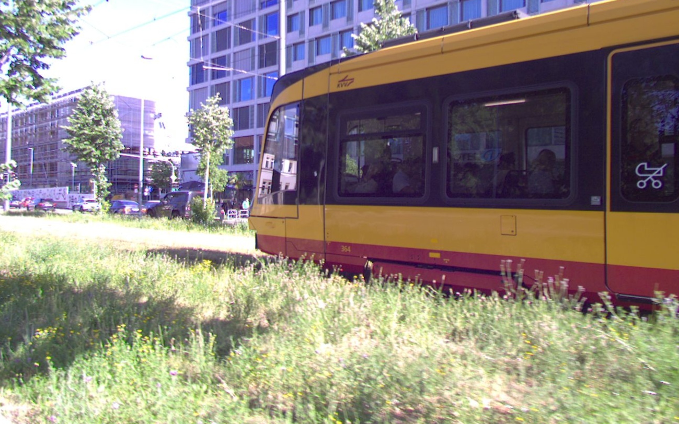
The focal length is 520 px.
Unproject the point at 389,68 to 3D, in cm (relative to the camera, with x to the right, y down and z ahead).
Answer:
(66, -185, 681)

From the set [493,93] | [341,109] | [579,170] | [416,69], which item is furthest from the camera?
[341,109]

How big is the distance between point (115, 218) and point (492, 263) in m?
24.1

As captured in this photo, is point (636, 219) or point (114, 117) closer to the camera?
point (636, 219)

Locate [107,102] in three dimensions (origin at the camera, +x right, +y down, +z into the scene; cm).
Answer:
(-1350, -621, 2977)

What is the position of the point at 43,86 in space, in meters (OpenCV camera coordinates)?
(-5.17, -2.13, 8.91)

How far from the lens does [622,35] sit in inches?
201

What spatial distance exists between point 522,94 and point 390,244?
2.40 meters

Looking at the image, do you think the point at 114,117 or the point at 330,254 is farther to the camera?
the point at 114,117

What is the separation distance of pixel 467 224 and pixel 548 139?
1.29m

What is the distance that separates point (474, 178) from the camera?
615 cm

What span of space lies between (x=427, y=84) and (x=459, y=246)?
2.03 metres

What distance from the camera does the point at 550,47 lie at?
5.52m

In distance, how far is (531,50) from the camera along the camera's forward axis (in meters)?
5.64

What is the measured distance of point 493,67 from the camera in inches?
229

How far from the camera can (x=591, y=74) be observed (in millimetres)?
5207

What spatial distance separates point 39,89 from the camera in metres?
8.86

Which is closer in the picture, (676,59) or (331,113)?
(676,59)

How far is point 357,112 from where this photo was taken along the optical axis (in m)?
7.15

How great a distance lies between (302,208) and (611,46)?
174 inches

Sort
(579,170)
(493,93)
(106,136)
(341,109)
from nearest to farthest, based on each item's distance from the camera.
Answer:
(579,170) → (493,93) → (341,109) → (106,136)

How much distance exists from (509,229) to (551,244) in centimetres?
46

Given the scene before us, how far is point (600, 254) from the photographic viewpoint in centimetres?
516
